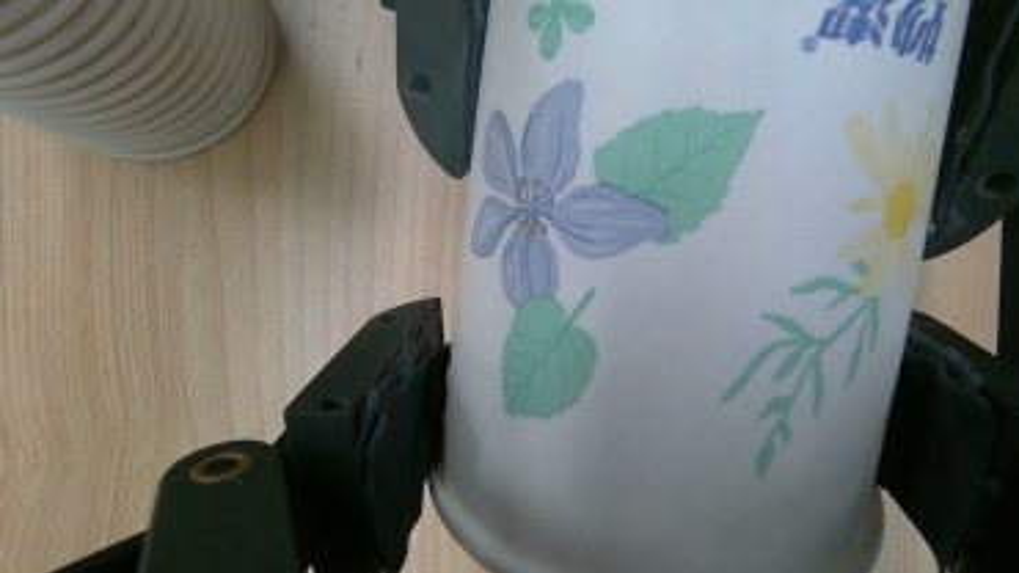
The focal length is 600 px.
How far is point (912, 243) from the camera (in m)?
0.060
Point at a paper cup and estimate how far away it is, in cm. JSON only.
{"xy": [711, 133], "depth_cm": 5.1}
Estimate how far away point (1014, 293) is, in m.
0.202
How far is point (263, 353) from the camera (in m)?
0.178
